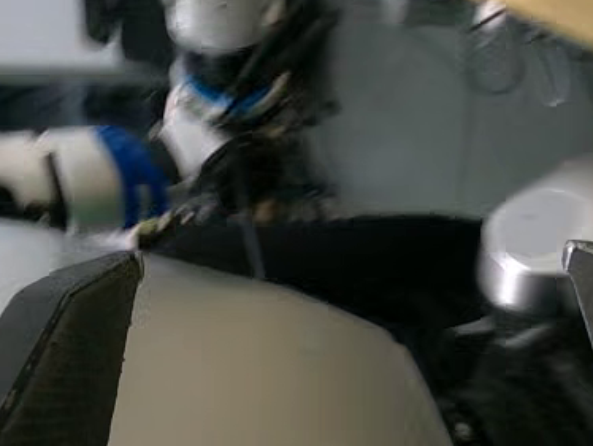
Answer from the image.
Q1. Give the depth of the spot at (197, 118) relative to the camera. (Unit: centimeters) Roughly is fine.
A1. about 39 cm

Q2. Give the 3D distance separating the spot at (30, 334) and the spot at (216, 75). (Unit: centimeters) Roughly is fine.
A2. about 32 cm

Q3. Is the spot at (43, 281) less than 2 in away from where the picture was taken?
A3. no

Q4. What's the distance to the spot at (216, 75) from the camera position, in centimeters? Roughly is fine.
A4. about 37 cm

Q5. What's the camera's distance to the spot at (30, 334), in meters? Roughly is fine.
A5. about 0.07 m

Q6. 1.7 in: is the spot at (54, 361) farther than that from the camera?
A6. yes

